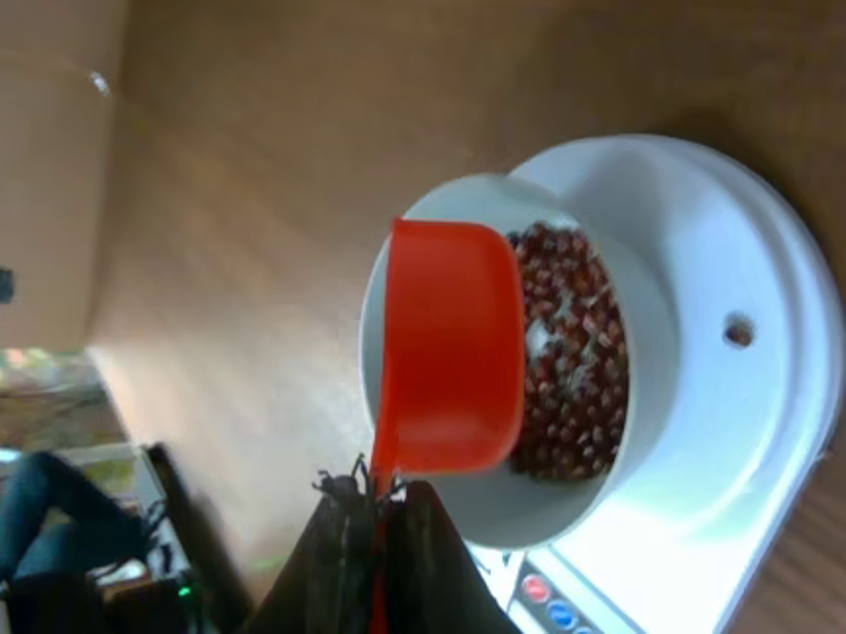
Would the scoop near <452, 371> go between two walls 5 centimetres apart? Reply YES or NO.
YES
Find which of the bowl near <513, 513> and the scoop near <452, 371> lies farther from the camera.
the bowl
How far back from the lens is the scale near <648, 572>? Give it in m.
roughly 0.223 metres
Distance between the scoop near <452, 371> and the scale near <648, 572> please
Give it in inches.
roughly 6.2 inches
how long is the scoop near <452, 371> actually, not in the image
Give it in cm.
roughly 4.8 centimetres
